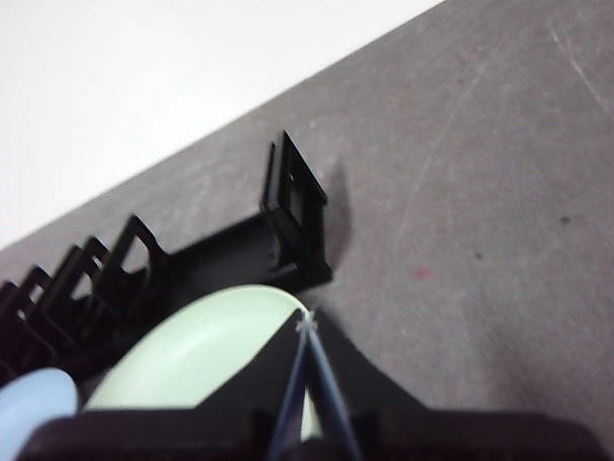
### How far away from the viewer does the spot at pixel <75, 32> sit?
Estimated at 0.718 m.

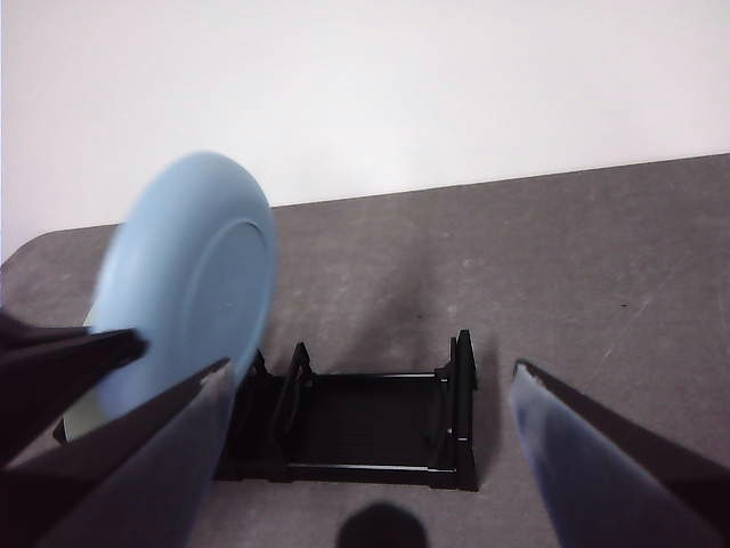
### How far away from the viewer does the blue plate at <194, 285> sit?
Estimated at 0.310 m.

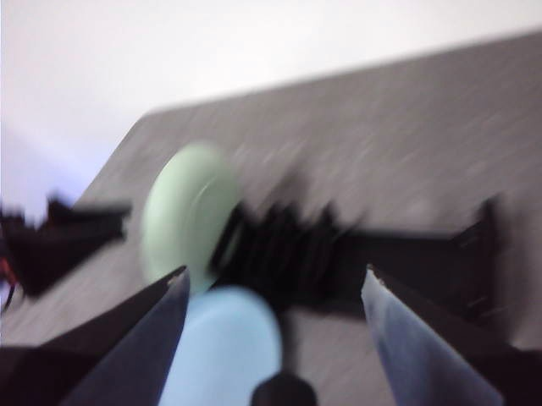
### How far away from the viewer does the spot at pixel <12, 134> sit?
Estimated at 1.362 m.

